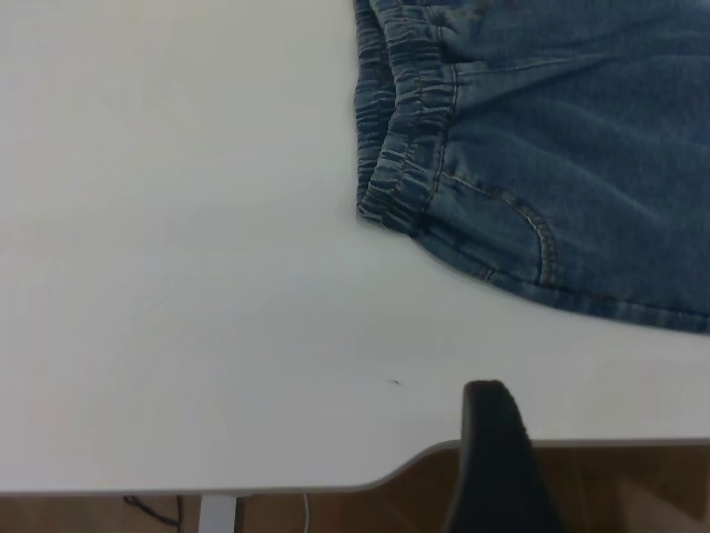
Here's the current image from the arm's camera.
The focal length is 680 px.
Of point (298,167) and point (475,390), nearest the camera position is point (475,390).
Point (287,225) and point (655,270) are 24.1 cm apart.
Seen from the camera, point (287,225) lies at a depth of 46.8 cm.
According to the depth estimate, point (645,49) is 49.2 cm from the camera.
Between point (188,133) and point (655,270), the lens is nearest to point (655,270).
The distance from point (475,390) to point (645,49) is 45.1 cm.
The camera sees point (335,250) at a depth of 45.7 cm.
